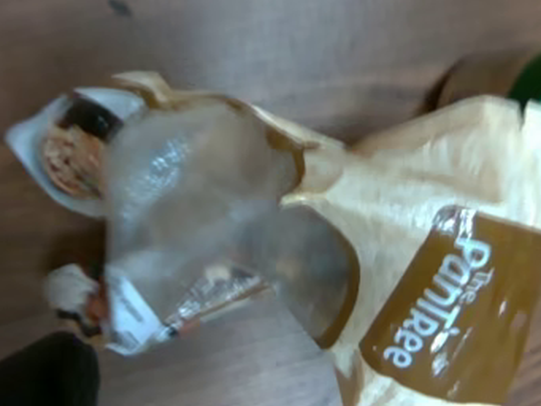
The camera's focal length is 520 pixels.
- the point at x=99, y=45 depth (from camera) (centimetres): 22.7
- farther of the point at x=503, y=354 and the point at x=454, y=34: point at x=454, y=34
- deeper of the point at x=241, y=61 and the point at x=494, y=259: point at x=241, y=61
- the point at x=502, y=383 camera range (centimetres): 18.6
